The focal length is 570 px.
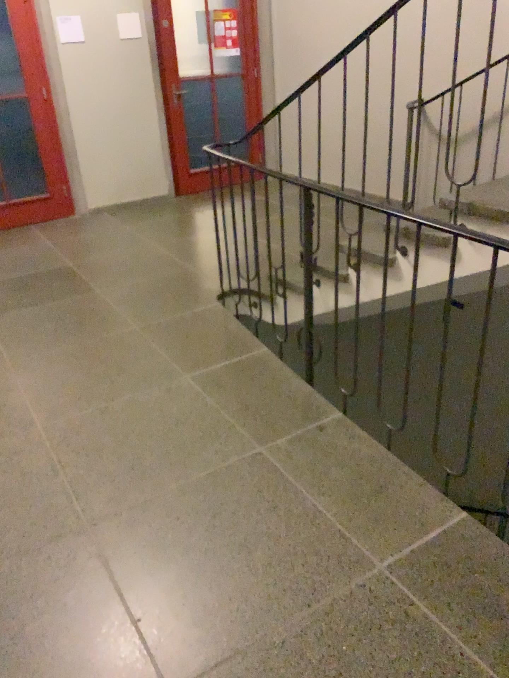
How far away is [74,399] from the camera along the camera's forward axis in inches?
103

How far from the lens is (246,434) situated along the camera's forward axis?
7.62 feet

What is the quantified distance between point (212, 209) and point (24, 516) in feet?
6.76

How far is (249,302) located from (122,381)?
0.99 meters

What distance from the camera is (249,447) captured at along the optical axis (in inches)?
88.3

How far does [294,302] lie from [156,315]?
2.74 ft

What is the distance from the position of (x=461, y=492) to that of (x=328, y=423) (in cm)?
62

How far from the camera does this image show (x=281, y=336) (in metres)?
2.99

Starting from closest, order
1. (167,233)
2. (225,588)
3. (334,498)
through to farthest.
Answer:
(225,588), (334,498), (167,233)

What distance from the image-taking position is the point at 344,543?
178 cm

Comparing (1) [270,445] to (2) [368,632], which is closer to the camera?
(2) [368,632]

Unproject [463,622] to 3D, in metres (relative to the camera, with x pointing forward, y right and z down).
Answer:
(1.52, 0.57, 0.78)

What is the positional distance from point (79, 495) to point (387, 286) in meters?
1.71

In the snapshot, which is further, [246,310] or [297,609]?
[246,310]

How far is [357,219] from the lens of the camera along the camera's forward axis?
88.0 inches

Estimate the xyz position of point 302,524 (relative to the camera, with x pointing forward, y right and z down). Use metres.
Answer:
(1.86, 0.16, 0.63)

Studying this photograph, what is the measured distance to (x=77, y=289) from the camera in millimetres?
3854

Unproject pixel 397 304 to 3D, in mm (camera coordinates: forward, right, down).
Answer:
(2688, 683, -128)

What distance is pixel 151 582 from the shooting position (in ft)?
5.52

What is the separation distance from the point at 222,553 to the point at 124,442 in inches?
28.8

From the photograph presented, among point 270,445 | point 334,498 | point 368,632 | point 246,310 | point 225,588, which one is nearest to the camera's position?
point 368,632

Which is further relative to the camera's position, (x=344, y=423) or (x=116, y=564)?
(x=344, y=423)

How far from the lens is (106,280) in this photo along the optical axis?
3.94 metres
